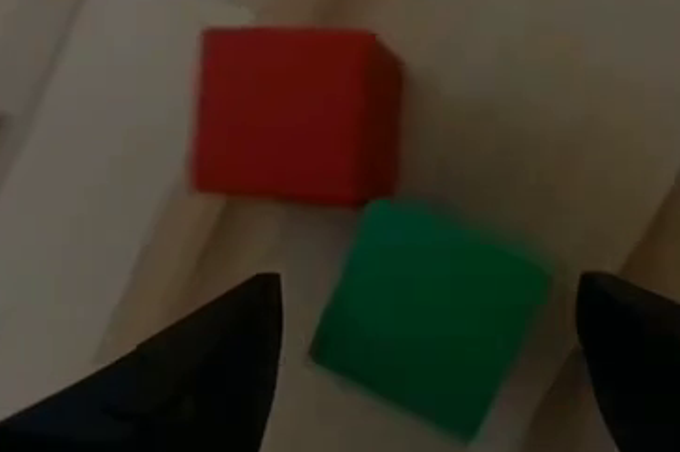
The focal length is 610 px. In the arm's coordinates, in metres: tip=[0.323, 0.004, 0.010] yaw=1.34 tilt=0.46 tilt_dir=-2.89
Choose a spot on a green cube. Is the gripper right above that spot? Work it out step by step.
Green cube: pixel (430, 314)
Spot straight below the gripper: (436, 303)
Gap right in the image ≈ 0.001 m
Gap up in the image ≈ -0.001 m
Image right, in the arm's axes = (cos(yaw), sin(yaw)) = (cos(1.34), sin(1.34)) = (0.229, 0.973)
Image up, in the arm's axes = (-sin(yaw), cos(yaw)) = (-0.973, 0.229)
Move = gap right * image right + gap up * image up = 0.001 * (0.229, 0.973) + (-0.001) * (-0.973, 0.229) = (0.001, 0.001) m
Goal = tip + move = (0.323, 0.004) + (0.001, 0.001) = (0.324, 0.005) m
Length of the move = sqrt(0.001^2 + 0.001^2) = 0.001 m
Lined up (within 0.02 m)? 0.001 < 0.02, so yes
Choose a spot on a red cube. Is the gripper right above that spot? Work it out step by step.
Red cube: pixel (294, 114)
Spot straight below the gripper: (436, 303)
Gap right in the image ≈ -0.021 m
Gap up in the image ≈ 0.032 m
Image right, in the arm's axes = (cos(yaw), sin(yaw)) = (cos(1.34), sin(1.34)) = (0.229, 0.973)
Image up, in the arm's axes = (-sin(yaw), cos(yaw)) = (-0.973, 0.229)
Move = gap right * image right + gap up * image up = -0.021 * (0.229, 0.973) + 0.032 * (-0.973, 0.229) = (-0.036, -0.013) m
Goal = tip + move = (0.323, 0.004) + (-0.036, -0.013) = (0.287, -0.009) m
Length of the move = sqrt((-0.036)^2 + (-0.013)^2) = 0.038 m
Lined up (within 0.02 m)? 0.038 >= 0.02, so no
